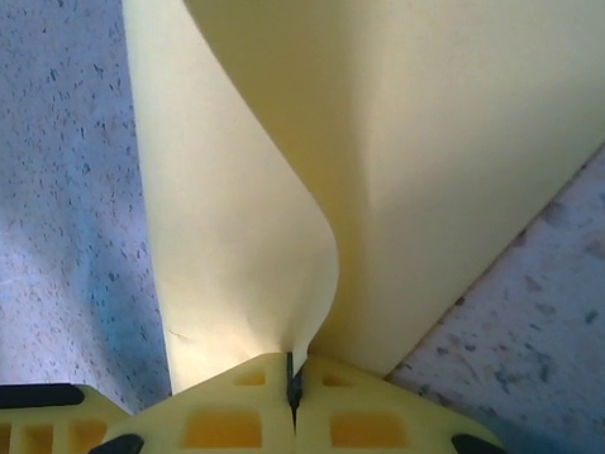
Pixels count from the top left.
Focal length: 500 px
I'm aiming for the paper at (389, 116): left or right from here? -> right
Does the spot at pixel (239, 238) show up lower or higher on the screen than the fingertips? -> higher
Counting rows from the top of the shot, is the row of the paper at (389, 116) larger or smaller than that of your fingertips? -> smaller
